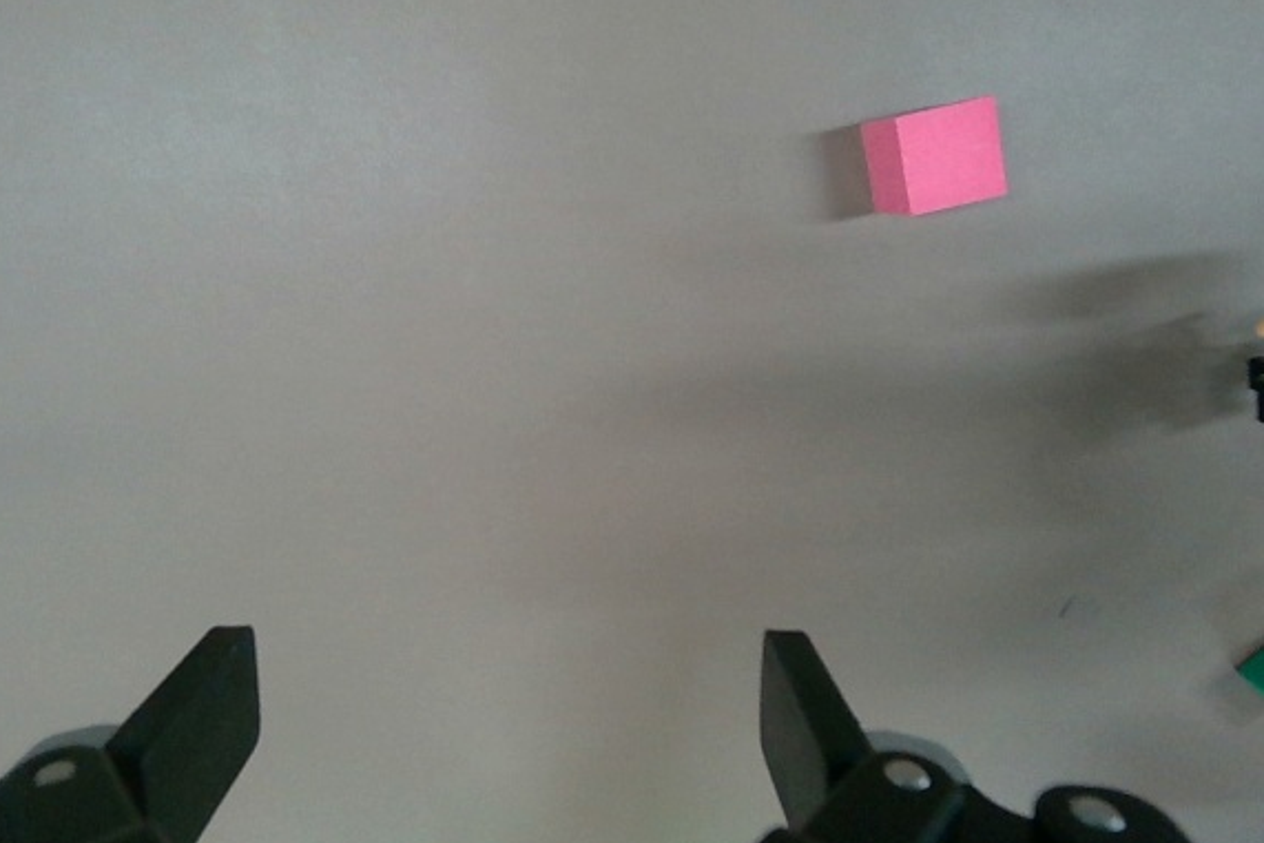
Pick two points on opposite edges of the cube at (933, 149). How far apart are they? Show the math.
Real size ≈ 5.8 cm
Edges: (925, 111), (946, 208)
Apparent size = √((946 - 925)² + (208 - 111)²) = 99 px
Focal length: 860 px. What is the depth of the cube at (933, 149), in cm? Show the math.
Distance from the camera = focal length × real size / apparent size = 860 × 5.8 / 99 = 50.4 cm
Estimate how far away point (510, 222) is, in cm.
56.8
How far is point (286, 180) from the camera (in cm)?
56.1
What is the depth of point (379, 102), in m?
0.55
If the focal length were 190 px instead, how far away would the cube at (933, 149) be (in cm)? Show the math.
Distance from the camera = focal length × real size / apparent size = 190 × 5.8 / 99 = 11.1 cm
